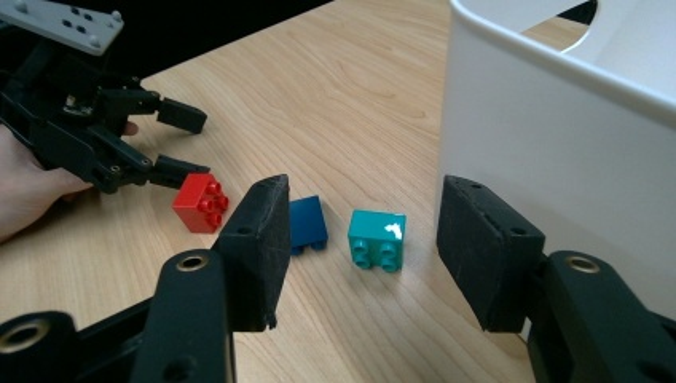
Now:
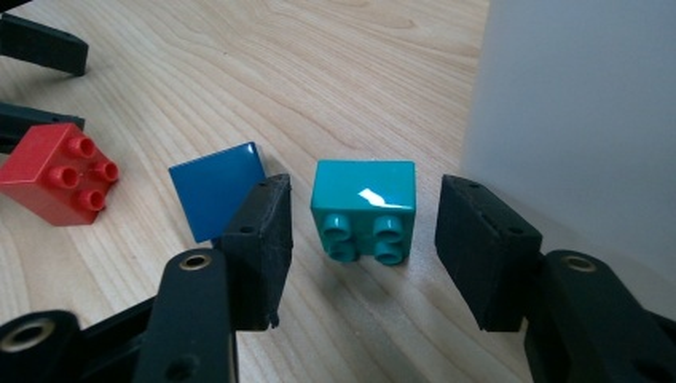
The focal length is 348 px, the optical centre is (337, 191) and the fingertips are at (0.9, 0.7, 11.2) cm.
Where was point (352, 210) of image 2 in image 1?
[369, 238]
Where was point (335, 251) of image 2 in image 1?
[358, 261]
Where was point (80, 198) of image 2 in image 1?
[210, 218]
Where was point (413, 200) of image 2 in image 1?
[402, 235]
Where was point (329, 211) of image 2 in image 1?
[357, 237]
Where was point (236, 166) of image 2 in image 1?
[307, 209]
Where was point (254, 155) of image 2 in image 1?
[317, 203]
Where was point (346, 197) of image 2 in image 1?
[367, 230]
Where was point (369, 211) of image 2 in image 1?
[378, 239]
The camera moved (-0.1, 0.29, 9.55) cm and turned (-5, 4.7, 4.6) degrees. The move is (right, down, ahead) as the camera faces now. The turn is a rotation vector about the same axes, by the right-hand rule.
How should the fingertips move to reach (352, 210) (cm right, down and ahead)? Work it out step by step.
Same point in image 1: (369, 238)
Lens distortion: small
With the camera's turn undone = (369, 238) rotated by (5, -4.7, -4.6) degrees = (343, 206)
Shift in x = 343 - 352 = -9 px, too small to triangulate
Depth by eye ≈ 10.4 cm
Right of the camera = (x - centre x) * depth / focal length = (352 - 337) * 10.4 / 348 = 0.4 cm
Down from the camera = (y - centre y) * depth / focal length = (210 - 191) * 10.4 / 348 = 0.6 cm
Offset = (right, down, depth) - fingertips = (0.4, 0.6, 10.4) - (0.9, 0.7, 11.2) = (-0.5, -0.1, -0.8) cm
Would the fingertips close on that exact spot? yes
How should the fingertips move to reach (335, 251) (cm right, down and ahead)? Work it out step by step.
Same point in image 1: (358, 261)
Lens distortion: small
With the camera's turn undone = (358, 261) rotated by (5, -4.7, -4.6) degrees = (334, 229)
Shift in y = 229 - 251 = -22 px
Pixels from centre = 229 - 191 = 38 px
Depth = (focal length * move down - pixels from centre * move ahead) / shift = (348 * 0.29 - 38 * 9.55) / (-22) = (100.92 - 362.9) / (-22) = -261.98 / (-22) = 11.9 cm
Right of the camera = (x - centre x) * depth / focal length = (335 - 337) * 11.9 / 348 = -0.1 cm
Down from the camera = (y - centre y) * depth / focal length = (251 - 191) * 11.9 / 348 = 2.1 cm
Offset = (right, down, depth) - fingertips = (-0.1, 2.1, 11.9) - (0.9, 0.7, 11.2) = (-1.0, 1.4, 0.7) cm
Would the fingertips close on that exact spot? maybe
